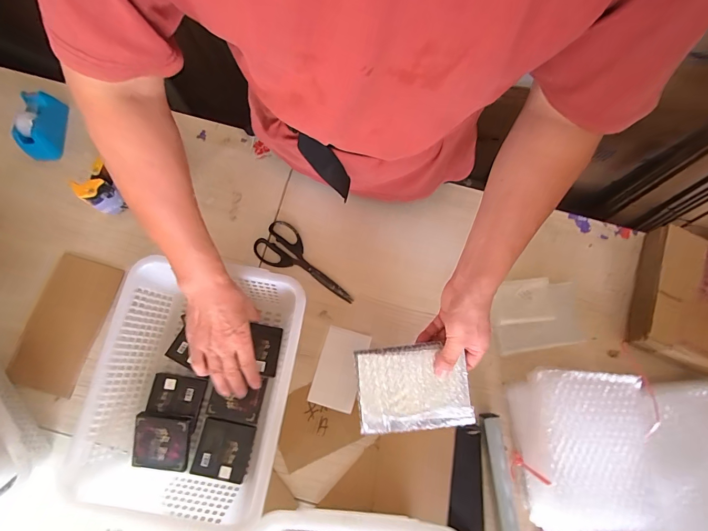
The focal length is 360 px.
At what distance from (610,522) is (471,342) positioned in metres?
0.32

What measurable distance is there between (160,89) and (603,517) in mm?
763

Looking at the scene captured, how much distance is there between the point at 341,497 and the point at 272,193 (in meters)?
0.54

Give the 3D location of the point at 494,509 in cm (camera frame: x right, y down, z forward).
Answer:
(22.0, 38.3, 55.8)

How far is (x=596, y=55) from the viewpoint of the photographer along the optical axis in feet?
0.95

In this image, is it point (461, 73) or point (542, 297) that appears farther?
point (542, 297)

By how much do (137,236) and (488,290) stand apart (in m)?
0.62

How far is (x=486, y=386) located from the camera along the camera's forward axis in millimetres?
614

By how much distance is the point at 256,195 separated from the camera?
0.68 meters

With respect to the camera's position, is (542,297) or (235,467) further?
(542,297)

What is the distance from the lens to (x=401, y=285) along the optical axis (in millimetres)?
616

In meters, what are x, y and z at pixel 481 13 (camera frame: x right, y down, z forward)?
(0.084, -0.165, 0.233)

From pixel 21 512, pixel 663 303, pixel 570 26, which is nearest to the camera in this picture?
pixel 570 26

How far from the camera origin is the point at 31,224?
66.5cm

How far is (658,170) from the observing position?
1.11 m

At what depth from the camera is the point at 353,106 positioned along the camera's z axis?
33.0cm

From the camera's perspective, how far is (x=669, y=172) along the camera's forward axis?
109.9 centimetres

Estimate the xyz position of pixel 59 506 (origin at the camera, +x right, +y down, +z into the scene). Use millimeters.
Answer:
(-437, 358, 528)

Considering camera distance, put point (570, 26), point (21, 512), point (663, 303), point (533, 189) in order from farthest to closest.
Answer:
point (663, 303)
point (21, 512)
point (533, 189)
point (570, 26)

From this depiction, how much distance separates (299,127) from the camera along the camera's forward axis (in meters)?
0.37

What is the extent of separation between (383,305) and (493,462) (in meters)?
0.30

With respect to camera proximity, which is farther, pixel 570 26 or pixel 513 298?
pixel 513 298

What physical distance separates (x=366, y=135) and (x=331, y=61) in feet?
0.32
